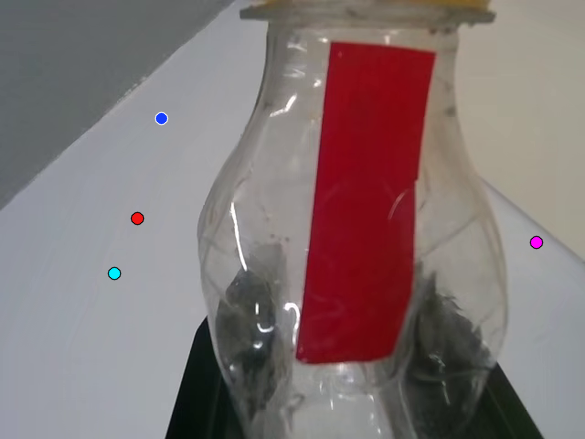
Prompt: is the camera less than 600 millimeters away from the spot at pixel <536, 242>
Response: Yes.

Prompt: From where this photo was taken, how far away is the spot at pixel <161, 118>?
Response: 489 millimeters.

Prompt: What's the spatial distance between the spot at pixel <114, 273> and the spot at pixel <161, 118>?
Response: 214 millimeters.

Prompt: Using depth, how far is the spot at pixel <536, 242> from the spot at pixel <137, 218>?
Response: 511 millimeters.

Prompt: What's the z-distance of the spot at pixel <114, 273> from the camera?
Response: 430 millimeters.

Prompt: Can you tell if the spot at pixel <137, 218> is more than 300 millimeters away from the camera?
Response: Yes.

